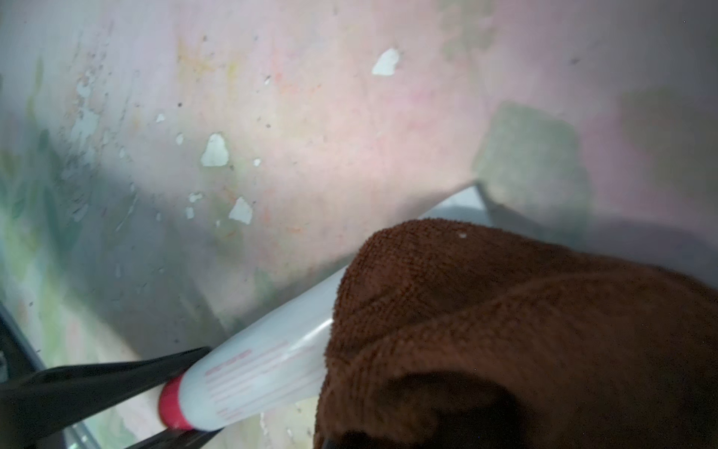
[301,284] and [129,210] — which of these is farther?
[129,210]

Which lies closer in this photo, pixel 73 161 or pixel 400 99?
pixel 400 99

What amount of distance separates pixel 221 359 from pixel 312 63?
5.17 inches

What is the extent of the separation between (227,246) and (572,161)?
15.3 centimetres

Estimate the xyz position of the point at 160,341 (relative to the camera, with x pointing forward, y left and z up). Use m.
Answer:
(0.165, 0.131, -0.068)

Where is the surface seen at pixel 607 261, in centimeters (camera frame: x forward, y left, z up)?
(6.5, -6.4, -0.8)

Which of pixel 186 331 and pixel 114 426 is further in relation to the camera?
pixel 114 426

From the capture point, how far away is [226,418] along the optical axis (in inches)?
4.47

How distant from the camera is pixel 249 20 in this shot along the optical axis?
12.6 cm

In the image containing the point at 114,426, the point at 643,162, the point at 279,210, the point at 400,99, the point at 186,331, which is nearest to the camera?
the point at 643,162

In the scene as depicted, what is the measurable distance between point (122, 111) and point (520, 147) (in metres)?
0.239

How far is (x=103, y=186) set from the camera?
187 millimetres

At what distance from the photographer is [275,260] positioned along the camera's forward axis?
12.5cm

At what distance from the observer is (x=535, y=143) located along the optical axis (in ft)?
0.268

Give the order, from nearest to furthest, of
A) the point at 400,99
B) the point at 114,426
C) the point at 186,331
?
the point at 400,99 < the point at 186,331 < the point at 114,426

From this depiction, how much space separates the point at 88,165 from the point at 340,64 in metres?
0.221

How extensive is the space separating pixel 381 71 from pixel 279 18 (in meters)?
0.060

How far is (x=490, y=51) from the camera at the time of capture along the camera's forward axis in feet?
0.285

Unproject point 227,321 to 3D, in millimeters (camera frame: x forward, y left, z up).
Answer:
(139, 74, -47)

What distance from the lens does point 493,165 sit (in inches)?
3.41

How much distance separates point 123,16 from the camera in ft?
0.554

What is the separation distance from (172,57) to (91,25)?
0.341ft

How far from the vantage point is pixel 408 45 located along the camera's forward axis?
9.8 centimetres
